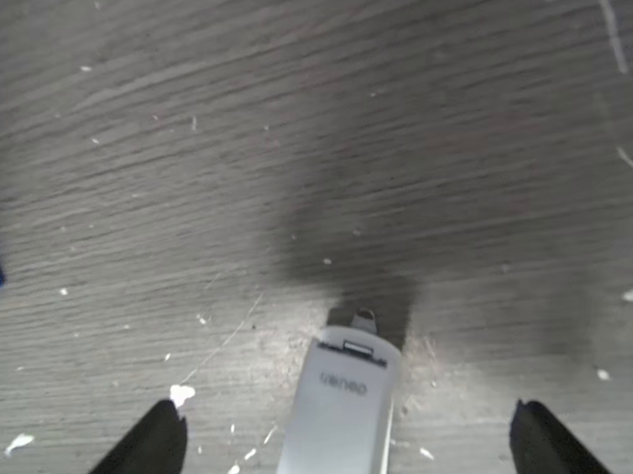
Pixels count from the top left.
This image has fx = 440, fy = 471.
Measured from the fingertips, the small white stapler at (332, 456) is 1 cm away.
